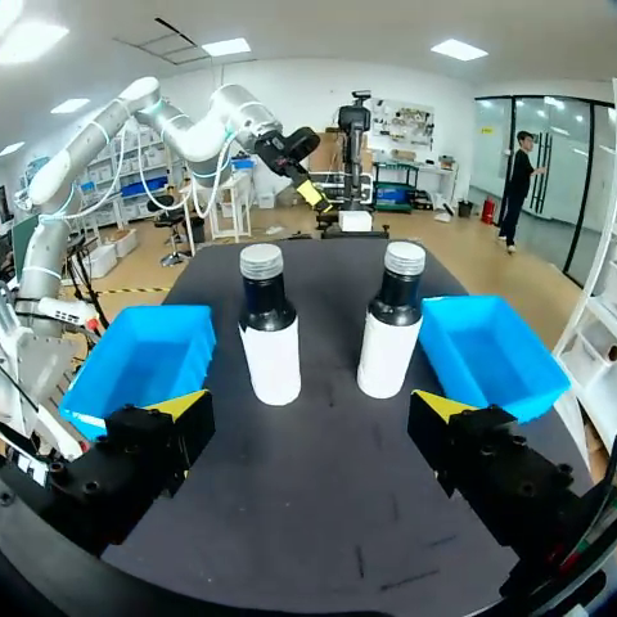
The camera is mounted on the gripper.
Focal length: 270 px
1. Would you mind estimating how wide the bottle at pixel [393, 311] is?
Around 5.8 cm, I'd say.
